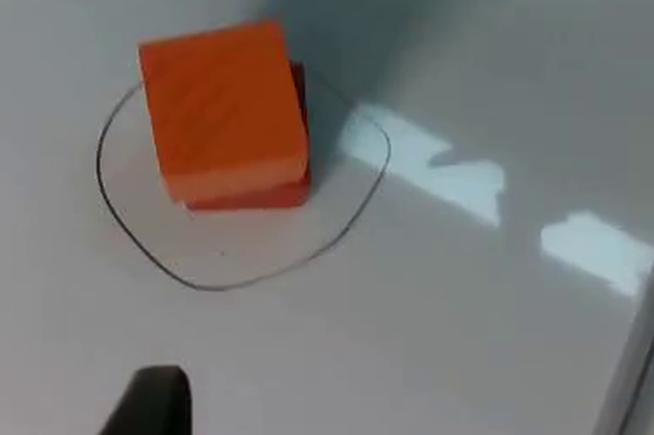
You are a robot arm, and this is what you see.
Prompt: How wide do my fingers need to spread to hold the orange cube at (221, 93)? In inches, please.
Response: 1.9 in

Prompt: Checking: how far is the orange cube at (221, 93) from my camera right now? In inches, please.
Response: 14.0 in

